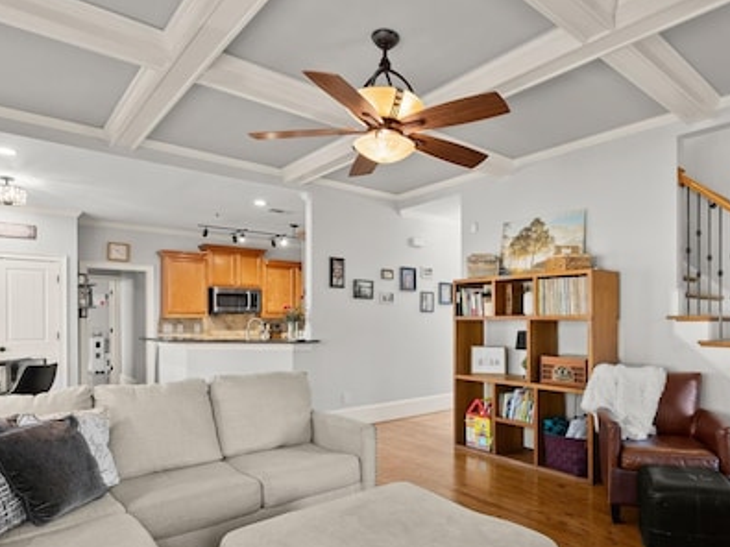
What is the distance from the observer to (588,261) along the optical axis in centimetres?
384

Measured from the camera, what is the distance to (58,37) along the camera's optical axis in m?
2.73

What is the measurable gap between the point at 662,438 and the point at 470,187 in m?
3.07

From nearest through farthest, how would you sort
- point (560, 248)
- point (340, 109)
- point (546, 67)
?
point (546, 67) < point (340, 109) < point (560, 248)

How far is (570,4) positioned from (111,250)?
274 inches

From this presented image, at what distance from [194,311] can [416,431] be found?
13.8 ft

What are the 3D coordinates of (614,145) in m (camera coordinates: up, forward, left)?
(1.02, 3.90, -2.02)

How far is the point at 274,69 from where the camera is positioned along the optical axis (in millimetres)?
3145

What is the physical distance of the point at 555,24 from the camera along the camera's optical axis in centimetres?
244

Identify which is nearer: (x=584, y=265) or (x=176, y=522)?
(x=176, y=522)

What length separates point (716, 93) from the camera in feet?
10.3

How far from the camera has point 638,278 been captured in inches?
145

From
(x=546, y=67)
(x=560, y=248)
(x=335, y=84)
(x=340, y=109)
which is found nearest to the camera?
(x=335, y=84)

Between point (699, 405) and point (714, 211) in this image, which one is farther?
point (714, 211)

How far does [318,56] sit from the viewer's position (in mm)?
2946

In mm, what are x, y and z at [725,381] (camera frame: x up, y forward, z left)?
(-753, 3140, -2521)

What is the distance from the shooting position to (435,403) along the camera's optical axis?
6358mm

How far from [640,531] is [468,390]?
2.40 metres

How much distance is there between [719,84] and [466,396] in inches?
129

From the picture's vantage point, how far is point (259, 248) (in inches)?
338

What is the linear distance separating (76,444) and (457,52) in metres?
2.67

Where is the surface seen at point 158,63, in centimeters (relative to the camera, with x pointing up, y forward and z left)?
(109, 295, 106)

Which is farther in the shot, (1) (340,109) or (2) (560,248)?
(2) (560,248)
